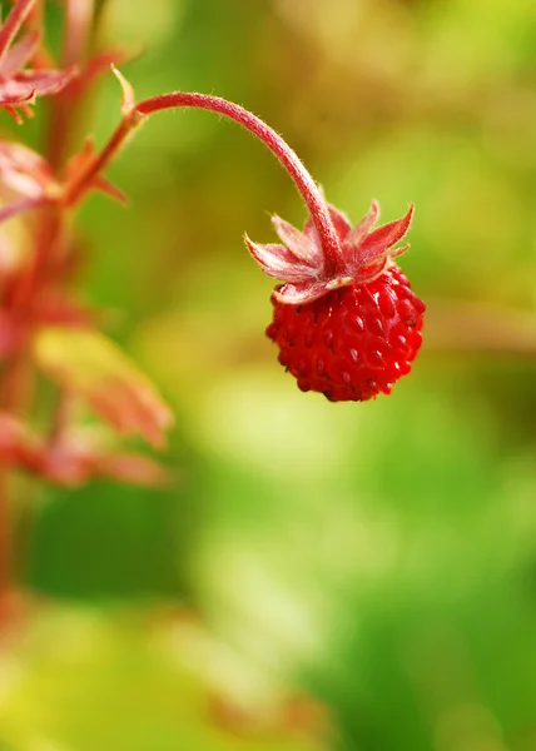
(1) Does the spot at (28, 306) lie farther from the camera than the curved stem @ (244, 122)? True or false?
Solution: True
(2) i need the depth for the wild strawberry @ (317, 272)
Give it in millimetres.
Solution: 126 mm
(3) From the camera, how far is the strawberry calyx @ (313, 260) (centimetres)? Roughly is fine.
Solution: 13 cm
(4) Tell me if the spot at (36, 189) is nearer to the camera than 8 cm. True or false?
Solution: False
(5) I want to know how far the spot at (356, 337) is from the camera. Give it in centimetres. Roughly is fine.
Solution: 13 cm
